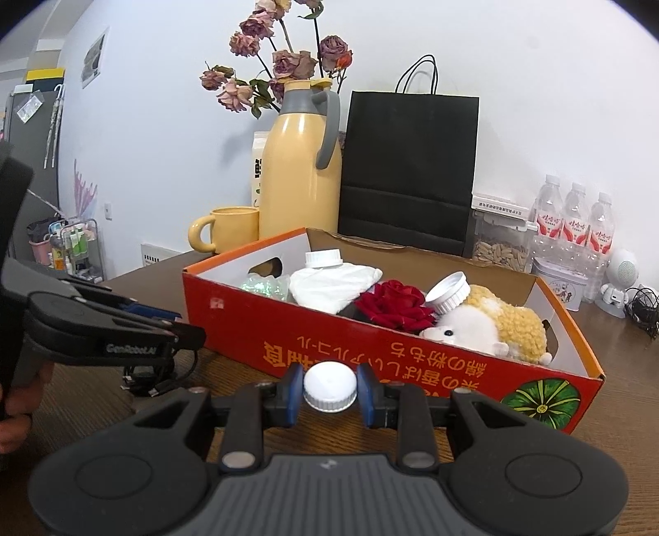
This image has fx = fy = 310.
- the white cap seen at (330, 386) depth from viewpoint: 13.1 centimeters
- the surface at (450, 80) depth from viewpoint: 49.3 centimeters
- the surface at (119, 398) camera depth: 18.7 centimeters
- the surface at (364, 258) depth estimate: 41.1 centimeters
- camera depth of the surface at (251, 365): 24.3 centimeters
